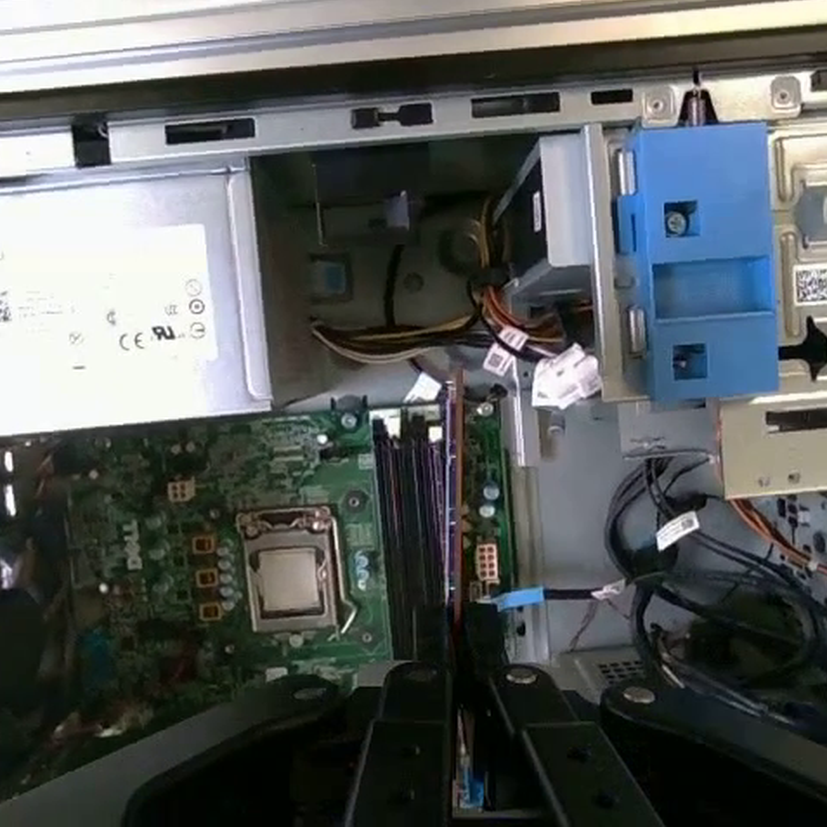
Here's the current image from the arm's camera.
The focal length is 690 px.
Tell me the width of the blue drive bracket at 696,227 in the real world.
Just about 4.2 cm.
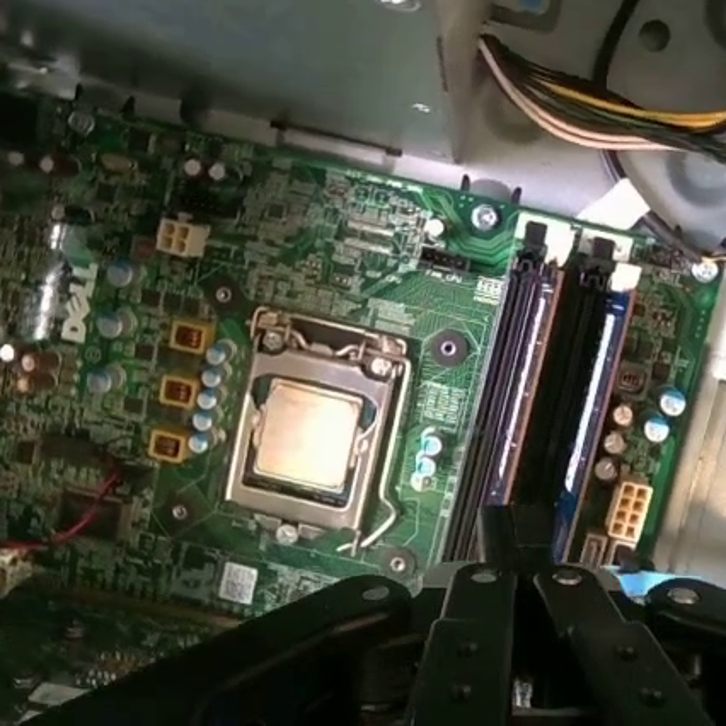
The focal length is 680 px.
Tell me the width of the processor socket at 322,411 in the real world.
Just about 5.0 cm.
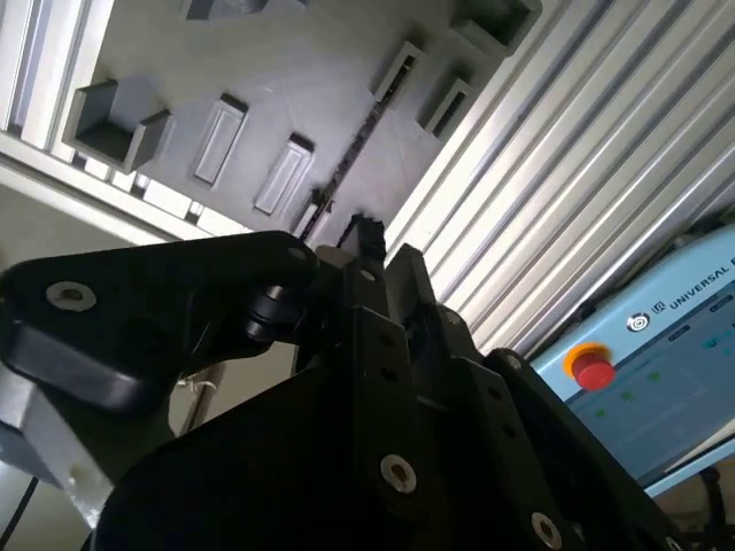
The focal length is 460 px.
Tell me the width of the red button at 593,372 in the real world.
Just about 3.1 cm.
